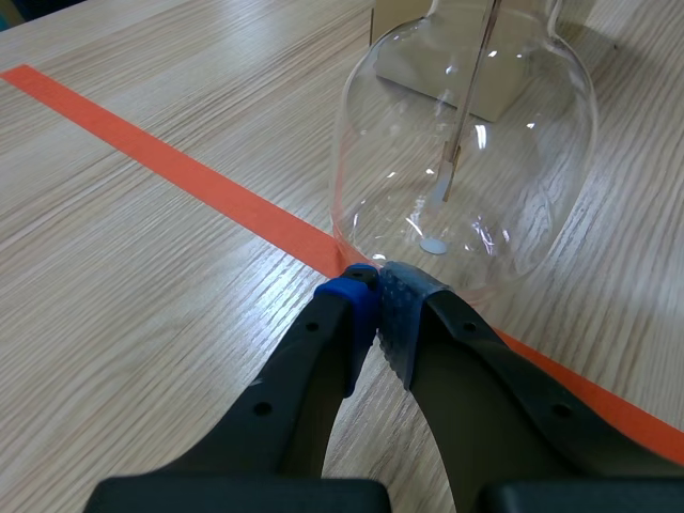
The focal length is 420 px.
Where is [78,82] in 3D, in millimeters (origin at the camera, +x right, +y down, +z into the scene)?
(-179, -123, 278)

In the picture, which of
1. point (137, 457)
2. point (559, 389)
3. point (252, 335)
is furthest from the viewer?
point (252, 335)

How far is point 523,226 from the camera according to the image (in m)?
0.207

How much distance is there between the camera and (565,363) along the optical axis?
0.164 meters

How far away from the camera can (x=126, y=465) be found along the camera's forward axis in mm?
140

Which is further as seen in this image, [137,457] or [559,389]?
[137,457]

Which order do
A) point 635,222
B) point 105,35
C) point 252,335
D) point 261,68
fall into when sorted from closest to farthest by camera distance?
point 252,335
point 635,222
point 261,68
point 105,35

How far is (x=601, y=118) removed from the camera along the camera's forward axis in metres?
0.264

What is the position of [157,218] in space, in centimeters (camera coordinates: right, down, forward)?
(-9.2, -2.3, 20.6)

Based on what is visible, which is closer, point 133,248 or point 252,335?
point 252,335

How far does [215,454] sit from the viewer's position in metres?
0.069

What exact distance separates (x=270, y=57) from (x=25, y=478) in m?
0.279

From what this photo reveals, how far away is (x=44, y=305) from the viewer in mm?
176

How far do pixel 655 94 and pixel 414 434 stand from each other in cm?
28.8

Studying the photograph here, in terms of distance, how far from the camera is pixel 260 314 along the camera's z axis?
17.4 cm

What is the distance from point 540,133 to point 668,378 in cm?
15.4

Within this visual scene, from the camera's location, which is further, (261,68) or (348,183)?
(261,68)

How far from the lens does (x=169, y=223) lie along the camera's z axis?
0.204 metres

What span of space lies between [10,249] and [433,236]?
19.8 cm

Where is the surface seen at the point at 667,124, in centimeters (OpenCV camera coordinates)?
(20.2, -8.8, 26.0)

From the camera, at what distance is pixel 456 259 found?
19.4 centimetres

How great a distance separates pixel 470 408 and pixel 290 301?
0.319 feet

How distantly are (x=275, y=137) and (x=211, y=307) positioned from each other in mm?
117
